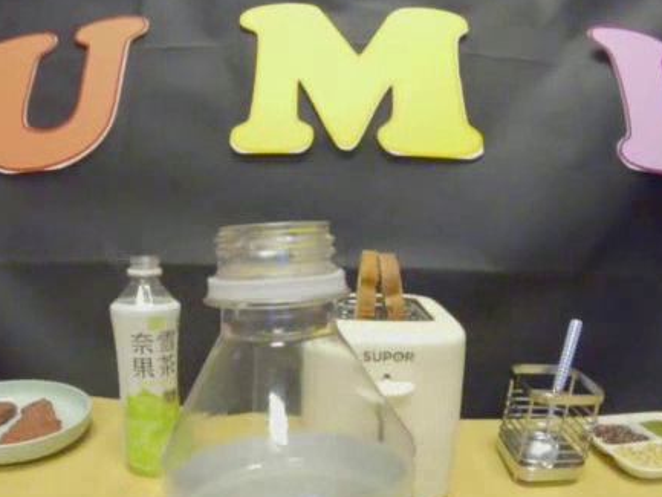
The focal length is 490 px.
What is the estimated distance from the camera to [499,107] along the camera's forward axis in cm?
64.2

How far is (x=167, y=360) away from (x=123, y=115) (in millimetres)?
442

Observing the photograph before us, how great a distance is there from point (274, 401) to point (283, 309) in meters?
0.023

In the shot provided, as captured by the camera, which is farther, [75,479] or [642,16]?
[642,16]

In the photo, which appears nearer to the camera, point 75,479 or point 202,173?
point 75,479

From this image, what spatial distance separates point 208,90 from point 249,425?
0.641 m

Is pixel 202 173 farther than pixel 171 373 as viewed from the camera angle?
Yes

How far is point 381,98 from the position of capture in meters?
0.646

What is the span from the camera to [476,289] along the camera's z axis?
2.045 feet

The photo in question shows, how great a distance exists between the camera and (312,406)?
100 millimetres

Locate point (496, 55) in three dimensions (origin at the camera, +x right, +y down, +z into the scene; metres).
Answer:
(0.243, -0.335, 0.649)

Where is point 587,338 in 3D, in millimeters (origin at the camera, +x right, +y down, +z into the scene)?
(365, 132, 619)

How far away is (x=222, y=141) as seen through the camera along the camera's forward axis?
63.8 centimetres

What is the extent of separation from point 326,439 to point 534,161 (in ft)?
2.078

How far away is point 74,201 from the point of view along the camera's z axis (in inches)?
24.73

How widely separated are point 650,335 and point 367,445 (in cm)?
70.5

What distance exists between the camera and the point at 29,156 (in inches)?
24.77

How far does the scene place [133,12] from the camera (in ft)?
2.131

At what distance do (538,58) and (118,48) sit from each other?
62.4 cm

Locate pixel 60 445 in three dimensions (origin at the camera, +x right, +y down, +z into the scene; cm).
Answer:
(-26.9, 21.5, 39.6)

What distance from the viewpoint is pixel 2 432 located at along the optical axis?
0.409m
